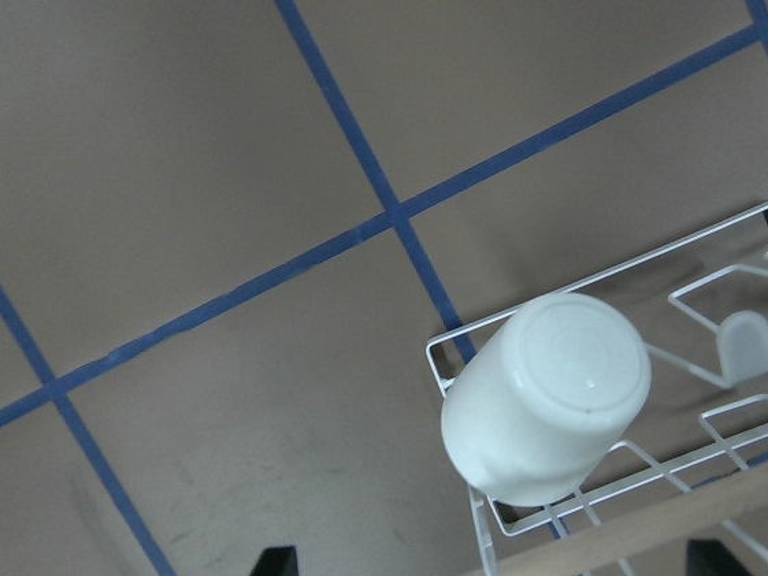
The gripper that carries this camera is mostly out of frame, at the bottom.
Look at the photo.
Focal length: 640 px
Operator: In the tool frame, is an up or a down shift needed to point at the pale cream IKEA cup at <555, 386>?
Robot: up
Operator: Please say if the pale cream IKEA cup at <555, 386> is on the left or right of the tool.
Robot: right
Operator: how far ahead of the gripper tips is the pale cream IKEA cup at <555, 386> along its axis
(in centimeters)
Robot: ~6.6 cm
